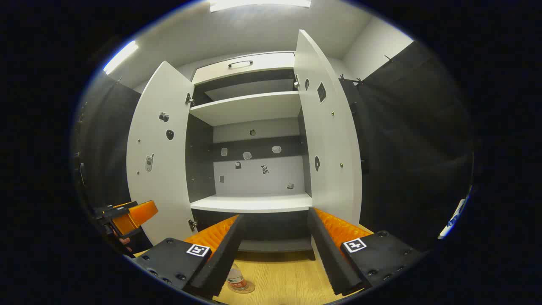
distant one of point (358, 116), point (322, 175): Point (358, 116).
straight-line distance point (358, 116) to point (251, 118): 0.88 metres.
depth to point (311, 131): 0.39 metres.
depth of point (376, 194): 0.82 metres.
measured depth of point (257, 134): 0.75 metres.
